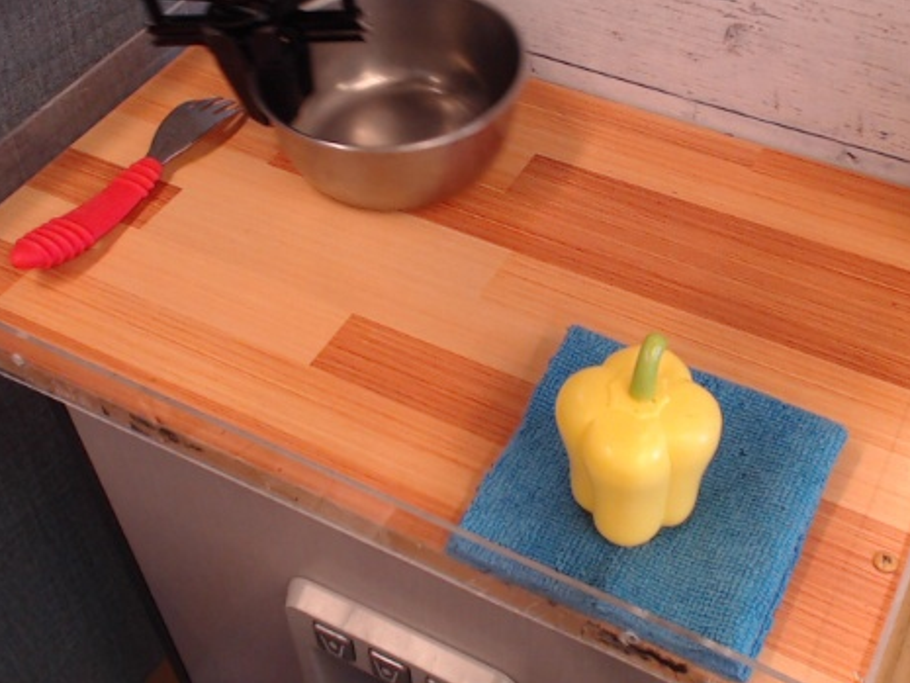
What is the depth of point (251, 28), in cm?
50.6
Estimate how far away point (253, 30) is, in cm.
49.9
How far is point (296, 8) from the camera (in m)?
0.506
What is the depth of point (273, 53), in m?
0.500
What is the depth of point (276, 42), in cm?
49.6
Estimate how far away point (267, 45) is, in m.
0.498
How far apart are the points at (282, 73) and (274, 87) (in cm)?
0.9
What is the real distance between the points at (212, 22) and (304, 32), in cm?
3.9
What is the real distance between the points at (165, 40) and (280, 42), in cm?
6.1
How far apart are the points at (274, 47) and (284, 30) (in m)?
0.008
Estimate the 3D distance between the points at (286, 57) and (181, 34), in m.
0.053
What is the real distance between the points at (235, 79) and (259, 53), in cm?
2.0
